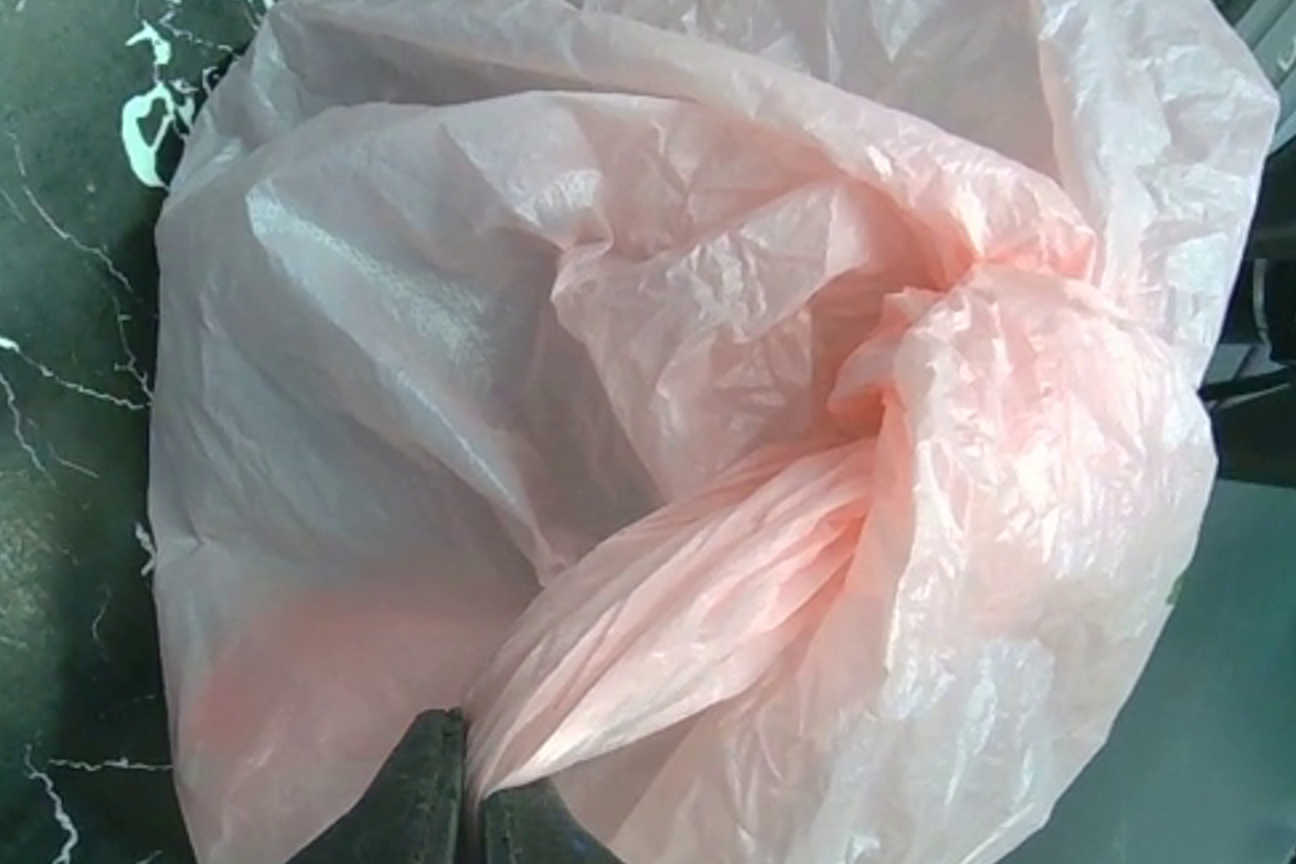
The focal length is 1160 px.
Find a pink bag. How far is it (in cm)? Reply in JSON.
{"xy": [700, 257], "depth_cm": 16.1}
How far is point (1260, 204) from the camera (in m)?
0.245
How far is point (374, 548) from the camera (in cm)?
20.4
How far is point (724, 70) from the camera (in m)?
0.167
